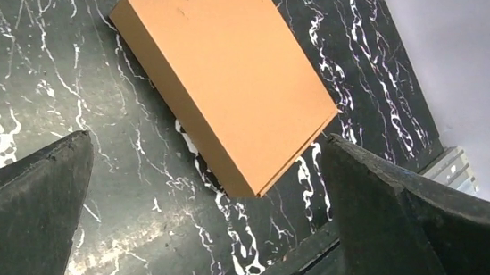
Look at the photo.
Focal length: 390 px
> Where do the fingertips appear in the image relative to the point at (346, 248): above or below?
Above
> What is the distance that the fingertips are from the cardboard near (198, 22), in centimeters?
About 30.0 cm
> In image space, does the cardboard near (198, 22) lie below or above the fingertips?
Above
